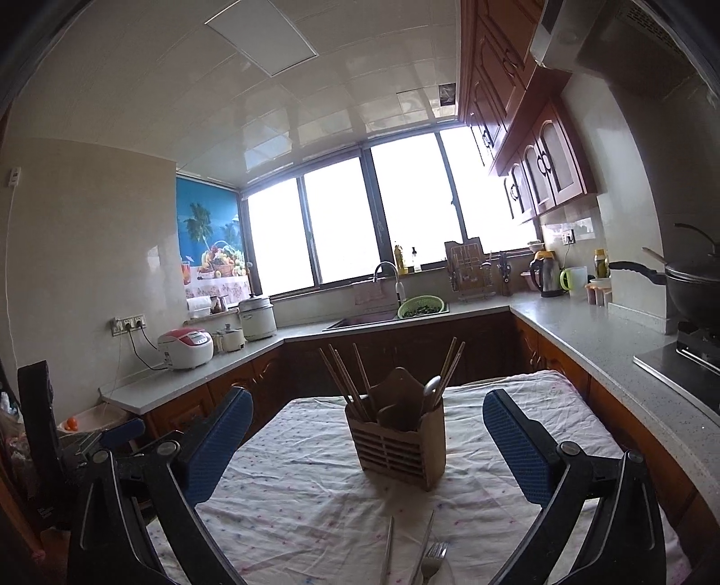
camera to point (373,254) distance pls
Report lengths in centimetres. 233.0 centimetres
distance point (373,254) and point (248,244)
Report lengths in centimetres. 128.0 centimetres
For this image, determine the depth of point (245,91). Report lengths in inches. 43.4 inches
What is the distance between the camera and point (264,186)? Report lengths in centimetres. 246.6 centimetres
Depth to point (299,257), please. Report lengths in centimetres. 250.9 centimetres
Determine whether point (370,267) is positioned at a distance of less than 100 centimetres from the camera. Nope
